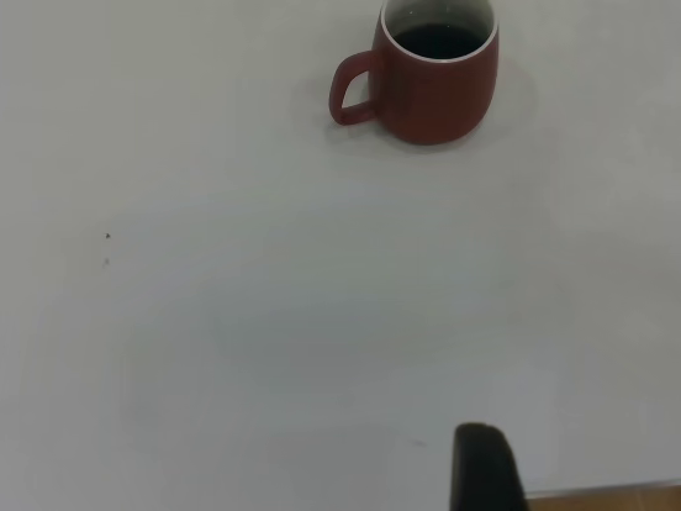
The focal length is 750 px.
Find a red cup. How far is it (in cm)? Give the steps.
Location: (426, 99)
Edge pixels: (336, 72), (496, 72)
Size in pixels = 496 − 336 = 160 px
Real size ≈ 11.5 cm
Depth = focal length × real size ÷ size in pixels = 750 × 11.5 ÷ 160 = 53.9 cm
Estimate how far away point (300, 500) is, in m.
0.47
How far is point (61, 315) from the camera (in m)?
0.53
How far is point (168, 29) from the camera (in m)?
0.65
